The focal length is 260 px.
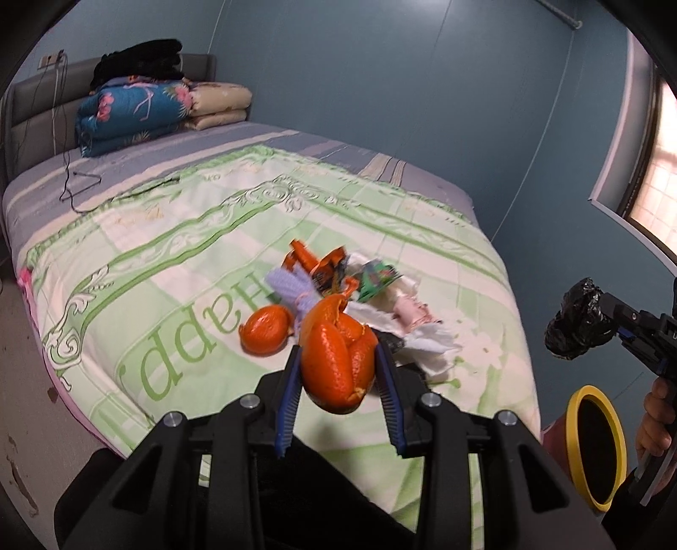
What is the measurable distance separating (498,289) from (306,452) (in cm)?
49.7

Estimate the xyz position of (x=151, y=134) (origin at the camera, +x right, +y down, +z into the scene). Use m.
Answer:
(-1.007, -0.825, 0.942)

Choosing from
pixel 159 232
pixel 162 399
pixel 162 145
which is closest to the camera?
pixel 162 399

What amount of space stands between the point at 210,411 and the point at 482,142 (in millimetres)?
1833

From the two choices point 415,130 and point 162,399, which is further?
point 415,130

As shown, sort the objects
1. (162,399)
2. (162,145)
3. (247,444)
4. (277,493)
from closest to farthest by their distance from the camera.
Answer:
(247,444), (277,493), (162,399), (162,145)

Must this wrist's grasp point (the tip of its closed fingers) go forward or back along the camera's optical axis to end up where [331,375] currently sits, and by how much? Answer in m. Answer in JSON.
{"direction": "back", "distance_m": 0.038}

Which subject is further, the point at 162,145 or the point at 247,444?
the point at 162,145

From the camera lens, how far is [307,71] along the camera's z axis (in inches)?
53.49

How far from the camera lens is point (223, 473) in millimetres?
46

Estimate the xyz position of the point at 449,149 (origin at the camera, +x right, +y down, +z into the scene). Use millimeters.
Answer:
(716, -894, 1400)

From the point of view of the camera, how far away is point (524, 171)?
4.158 feet

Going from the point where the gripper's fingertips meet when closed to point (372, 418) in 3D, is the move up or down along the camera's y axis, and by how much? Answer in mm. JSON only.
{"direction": "down", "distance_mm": 96}

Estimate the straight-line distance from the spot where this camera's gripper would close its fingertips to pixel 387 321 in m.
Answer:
0.180

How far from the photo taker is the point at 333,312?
126mm

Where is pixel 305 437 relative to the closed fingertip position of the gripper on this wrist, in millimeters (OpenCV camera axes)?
(-30, 102, 77)

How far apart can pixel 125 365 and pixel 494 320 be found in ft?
1.784

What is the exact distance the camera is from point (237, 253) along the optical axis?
1.317 ft

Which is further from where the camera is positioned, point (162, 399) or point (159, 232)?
point (159, 232)

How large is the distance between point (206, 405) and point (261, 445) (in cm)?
19.0

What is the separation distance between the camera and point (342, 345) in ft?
0.339

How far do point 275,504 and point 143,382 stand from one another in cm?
17.4

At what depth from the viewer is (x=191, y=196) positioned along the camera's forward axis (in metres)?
0.510

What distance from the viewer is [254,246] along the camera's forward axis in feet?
1.409

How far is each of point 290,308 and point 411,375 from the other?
9.13 inches

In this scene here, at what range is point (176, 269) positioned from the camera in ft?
1.088

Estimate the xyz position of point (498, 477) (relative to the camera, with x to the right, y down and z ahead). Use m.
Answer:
(0.043, 0.051, 0.046)
